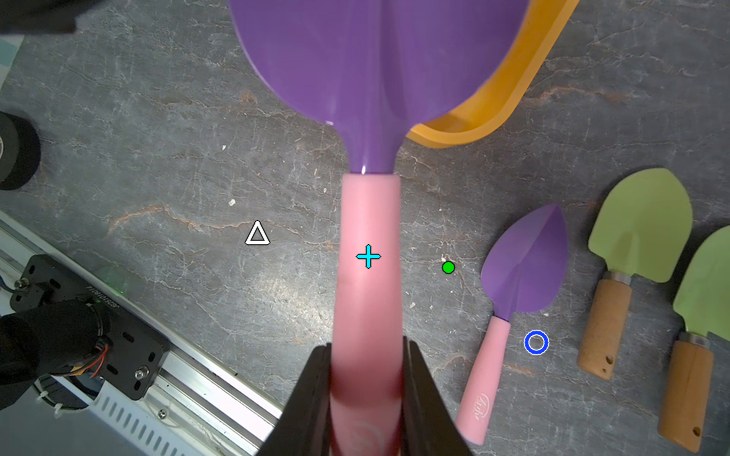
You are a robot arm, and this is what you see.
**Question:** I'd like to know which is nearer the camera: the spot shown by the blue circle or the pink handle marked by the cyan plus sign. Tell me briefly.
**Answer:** It looks like the pink handle marked by the cyan plus sign is nearer.

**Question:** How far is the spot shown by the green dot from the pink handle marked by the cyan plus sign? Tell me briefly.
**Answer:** That's roughly 21.3 cm.

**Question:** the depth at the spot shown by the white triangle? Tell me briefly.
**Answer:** 28.6 cm, roughly.

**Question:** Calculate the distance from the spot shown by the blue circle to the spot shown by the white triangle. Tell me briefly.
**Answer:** It comes to 31.0 cm.

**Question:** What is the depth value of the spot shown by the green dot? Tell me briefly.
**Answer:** I'd say 26.6 cm.

